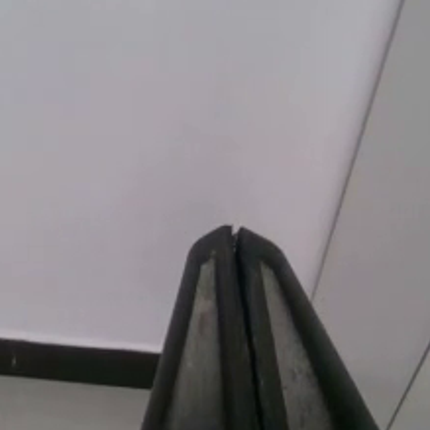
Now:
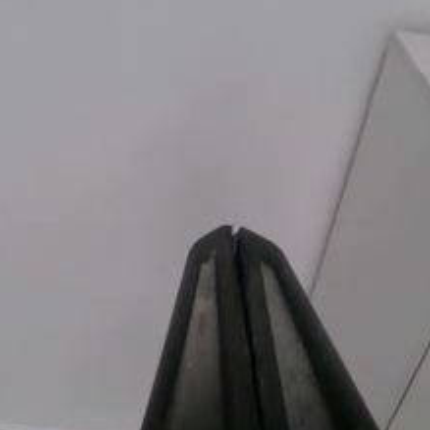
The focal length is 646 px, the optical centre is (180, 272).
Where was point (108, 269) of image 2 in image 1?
[117, 111]
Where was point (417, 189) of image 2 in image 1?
out of view
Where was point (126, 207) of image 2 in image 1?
[139, 20]
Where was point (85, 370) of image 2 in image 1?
[88, 254]
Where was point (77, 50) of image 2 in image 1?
out of view
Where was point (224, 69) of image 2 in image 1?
out of view
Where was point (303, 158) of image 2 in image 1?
out of view
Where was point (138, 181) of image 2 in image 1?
out of view
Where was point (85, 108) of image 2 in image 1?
out of view
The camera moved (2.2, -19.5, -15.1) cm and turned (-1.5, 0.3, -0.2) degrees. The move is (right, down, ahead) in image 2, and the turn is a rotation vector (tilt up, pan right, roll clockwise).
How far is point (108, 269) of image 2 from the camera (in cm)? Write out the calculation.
In image 1: (117, 111)
Lens distortion: small
Corrected for the turn = (117, 111) rotated by (1.5, -0.3, 0.2) degrees = (114, 93)
Shift in y = 93 - 269 = -176 px
Pixels from centre = 93 - 272 = -179 px
Depth = (focal length * move down - pixels from centre * move ahead) / shift = (646 * (-19.5) - (-179) * (-15.1)) / (-176) = (-12597 - 2702.9) / (-176) = -15299.9 / (-176) = 86.9 cm
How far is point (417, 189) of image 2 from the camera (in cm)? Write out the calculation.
In image 1: out of view, so can't triangulate
Estimated depth ≈ 56.5 cm
